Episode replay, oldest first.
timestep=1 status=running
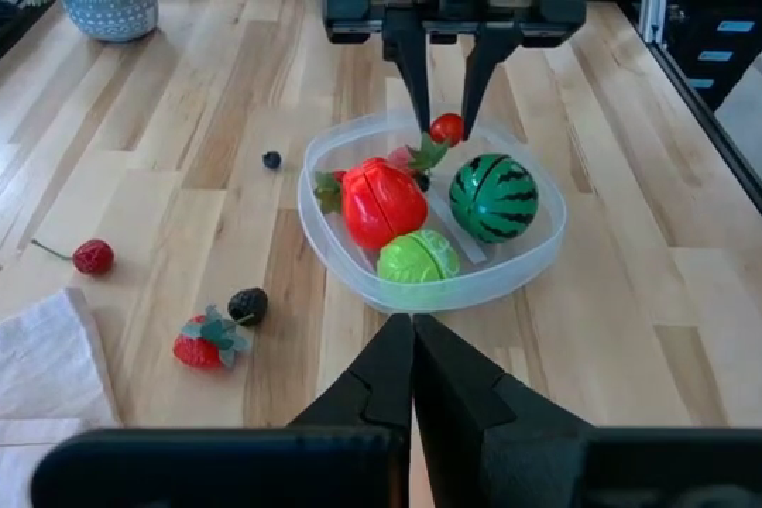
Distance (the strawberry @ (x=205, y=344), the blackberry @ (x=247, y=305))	35 mm
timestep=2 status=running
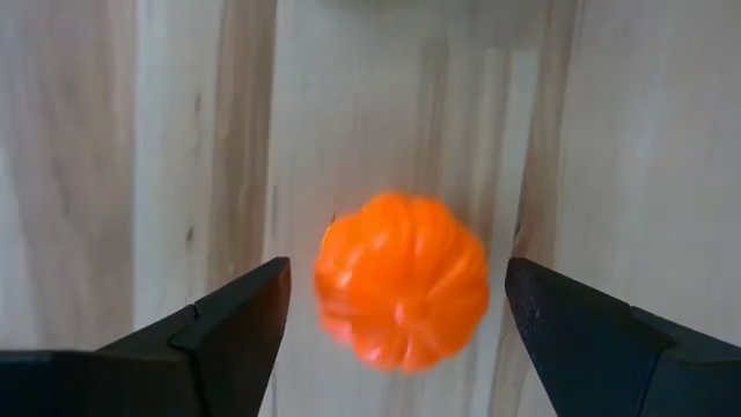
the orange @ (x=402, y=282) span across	50 mm
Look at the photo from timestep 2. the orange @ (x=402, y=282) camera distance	100 mm
